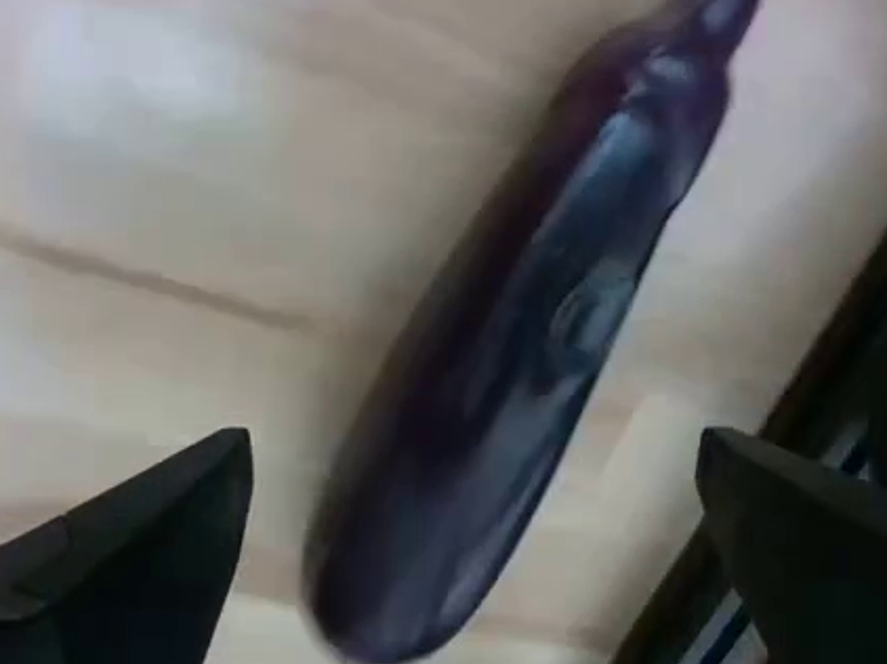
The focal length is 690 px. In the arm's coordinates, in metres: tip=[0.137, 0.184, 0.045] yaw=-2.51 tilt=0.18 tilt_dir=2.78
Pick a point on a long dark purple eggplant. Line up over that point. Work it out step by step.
Long dark purple eggplant: at (465, 425)
Where the gripper would land: (468, 378)
Error right in the picture ≈ -0.001 m
Error up in the picture ≈ -0.009 m
Picture right, in the arm's axes = (cos(yaw), sin(yaw)) = (cos(-2.51), sin(-2.51)) = (-0.807, -0.590)
Picture up, in the arm's axes = (-sin(yaw), cos(yaw)) = (0.590, -0.807)
Move = error right * picture right + error up * picture up = -0.001 * (-0.807, -0.590) + (-0.009) * (0.590, -0.807) = (-0.005, 0.008) m
New position = tip + move = (0.137, 0.184) + (-0.005, 0.008) = (0.132, 0.192) m
Distance to move = sqrt((-0.005)^2 + 0.008^2) = 0.009 m
Already lined up (within 0.02 m)? 0.009 < 0.02, so yes
